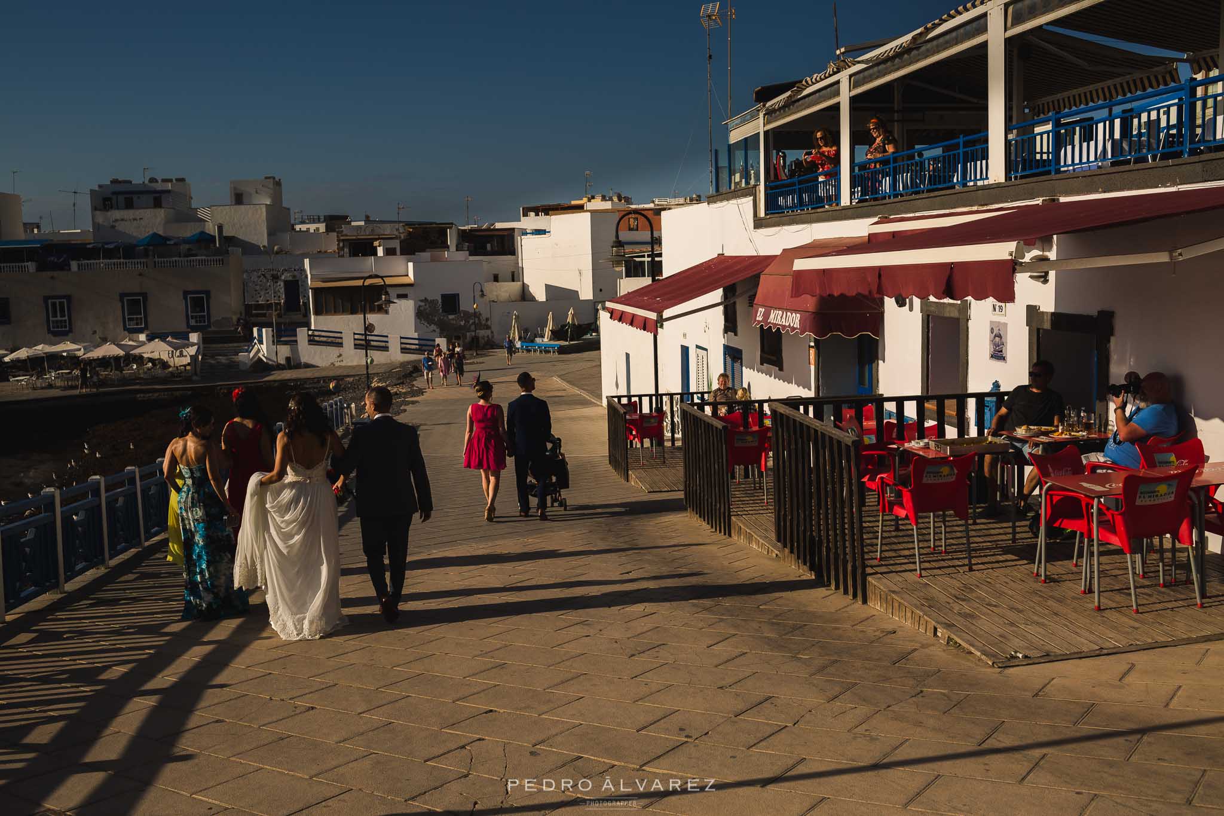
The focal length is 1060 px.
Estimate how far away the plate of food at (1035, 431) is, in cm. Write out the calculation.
Edges: (1014, 431), (1056, 431)
True size: about 34.1 cm
Apparent size = 1056 - 1014 = 42 px
Depth = focal length * true size / apparent size = 1060 * 34.1 / 42 = 860.6 cm
